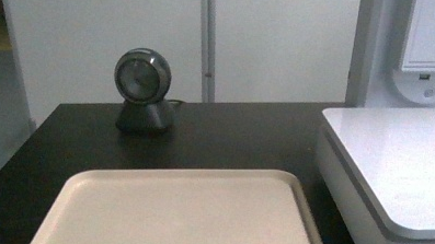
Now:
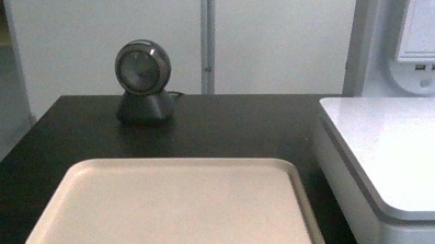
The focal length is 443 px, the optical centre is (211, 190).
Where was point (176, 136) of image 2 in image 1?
[177, 146]
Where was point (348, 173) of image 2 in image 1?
[353, 187]
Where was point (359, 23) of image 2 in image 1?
[363, 32]
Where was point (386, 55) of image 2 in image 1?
[389, 65]
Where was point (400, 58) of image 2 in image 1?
[404, 68]
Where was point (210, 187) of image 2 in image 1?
[211, 200]
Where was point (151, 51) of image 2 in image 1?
[151, 60]
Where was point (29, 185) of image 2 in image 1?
[26, 197]
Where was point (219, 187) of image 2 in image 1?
[220, 200]
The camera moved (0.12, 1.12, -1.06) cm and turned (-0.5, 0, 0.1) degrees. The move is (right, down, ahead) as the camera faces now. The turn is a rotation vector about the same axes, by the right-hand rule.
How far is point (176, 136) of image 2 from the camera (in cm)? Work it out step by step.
In image 1: (177, 146)
Lens distortion: small
With the camera's turn undone = (177, 146) rotated by (0.5, 0, -0.1) degrees = (177, 142)
Disparity in y = 142 - 136 = 6 px, too small to triangulate
Depth ≈ 70.2 cm
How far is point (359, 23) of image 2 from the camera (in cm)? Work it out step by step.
In image 1: (363, 32)
Lens distortion: small
With the camera's turn undone = (363, 32) rotated by (0.5, 0, -0.1) degrees = (363, 27)
Disparity in x = 363 - 359 = 4 px, too small to triangulate
Depth ≈ 65.6 cm
